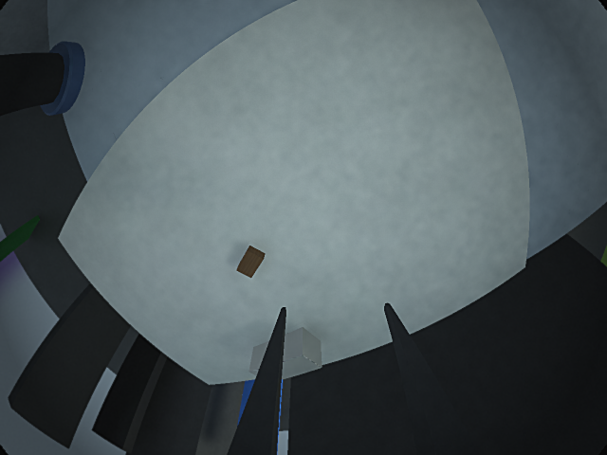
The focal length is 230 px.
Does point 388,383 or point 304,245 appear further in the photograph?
point 388,383

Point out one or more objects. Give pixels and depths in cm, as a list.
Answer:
- block (250, 262): 21.8 cm

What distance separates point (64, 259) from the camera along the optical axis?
1.441 meters

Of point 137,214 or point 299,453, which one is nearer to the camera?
point 137,214

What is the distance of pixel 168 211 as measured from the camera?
0.671ft

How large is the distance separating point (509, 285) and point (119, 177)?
961 millimetres

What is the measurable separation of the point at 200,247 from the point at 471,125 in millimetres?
293

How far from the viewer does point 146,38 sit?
0.126 metres

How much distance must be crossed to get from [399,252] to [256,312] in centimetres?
17.8

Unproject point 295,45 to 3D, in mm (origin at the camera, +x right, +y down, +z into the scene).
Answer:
(-6, -139, 140)

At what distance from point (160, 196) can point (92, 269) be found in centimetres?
21.3

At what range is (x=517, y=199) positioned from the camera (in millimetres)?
191

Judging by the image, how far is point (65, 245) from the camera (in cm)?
23.0

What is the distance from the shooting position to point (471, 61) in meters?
0.132

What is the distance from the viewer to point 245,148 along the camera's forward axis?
0.178 m

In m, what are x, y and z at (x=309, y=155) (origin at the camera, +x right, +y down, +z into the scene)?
(0.005, -0.058, 0.181)

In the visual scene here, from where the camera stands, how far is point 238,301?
0.843 ft

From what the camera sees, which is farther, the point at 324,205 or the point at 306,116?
the point at 324,205
